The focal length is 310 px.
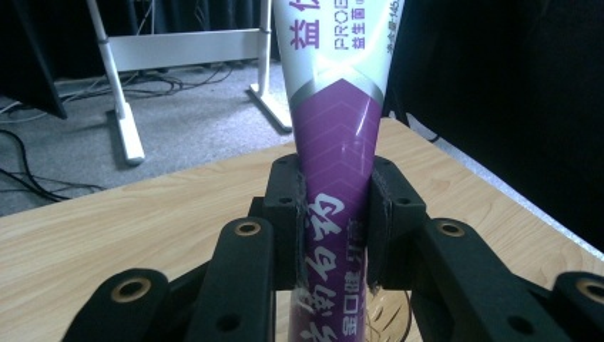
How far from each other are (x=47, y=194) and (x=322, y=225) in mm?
1428

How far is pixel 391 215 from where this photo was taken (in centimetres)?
7.7

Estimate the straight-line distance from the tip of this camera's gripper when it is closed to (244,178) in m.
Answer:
0.328

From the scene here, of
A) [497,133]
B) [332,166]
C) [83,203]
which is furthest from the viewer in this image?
[497,133]

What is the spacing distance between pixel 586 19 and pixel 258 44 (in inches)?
51.85

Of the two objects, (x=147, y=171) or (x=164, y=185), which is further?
(x=147, y=171)

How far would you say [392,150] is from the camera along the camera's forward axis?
524mm

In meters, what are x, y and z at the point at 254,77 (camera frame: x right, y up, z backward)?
(-0.324, 0.636, -2.099)

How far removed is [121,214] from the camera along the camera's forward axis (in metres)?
0.358

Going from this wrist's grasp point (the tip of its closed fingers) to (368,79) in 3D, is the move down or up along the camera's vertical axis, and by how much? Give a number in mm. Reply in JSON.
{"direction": "up", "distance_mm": 32}

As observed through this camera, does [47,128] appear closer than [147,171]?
No

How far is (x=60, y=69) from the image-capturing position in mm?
1688

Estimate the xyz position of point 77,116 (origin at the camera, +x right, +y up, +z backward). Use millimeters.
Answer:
(-1127, 277, -1541)

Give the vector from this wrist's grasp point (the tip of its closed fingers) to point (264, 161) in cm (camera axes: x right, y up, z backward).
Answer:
(-6.6, 2.2, -34.9)

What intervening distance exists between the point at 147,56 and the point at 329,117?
1603 mm

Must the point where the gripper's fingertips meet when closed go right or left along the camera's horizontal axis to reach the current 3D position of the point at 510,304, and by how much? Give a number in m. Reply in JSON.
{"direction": "right", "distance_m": 0.026}

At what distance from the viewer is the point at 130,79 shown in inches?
71.46

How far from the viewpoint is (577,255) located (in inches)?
15.40

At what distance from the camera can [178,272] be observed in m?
0.311

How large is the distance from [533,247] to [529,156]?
92.9 centimetres

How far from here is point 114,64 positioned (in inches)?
53.24

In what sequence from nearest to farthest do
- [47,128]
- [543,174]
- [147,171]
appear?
[543,174] < [147,171] < [47,128]

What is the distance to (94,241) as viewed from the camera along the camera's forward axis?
32.7 cm

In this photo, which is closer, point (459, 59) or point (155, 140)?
point (459, 59)

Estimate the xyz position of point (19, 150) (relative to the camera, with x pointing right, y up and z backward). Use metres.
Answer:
(-1.207, 0.090, -1.310)

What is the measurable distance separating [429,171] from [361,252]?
0.437 metres

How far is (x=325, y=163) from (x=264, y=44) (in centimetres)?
169.5
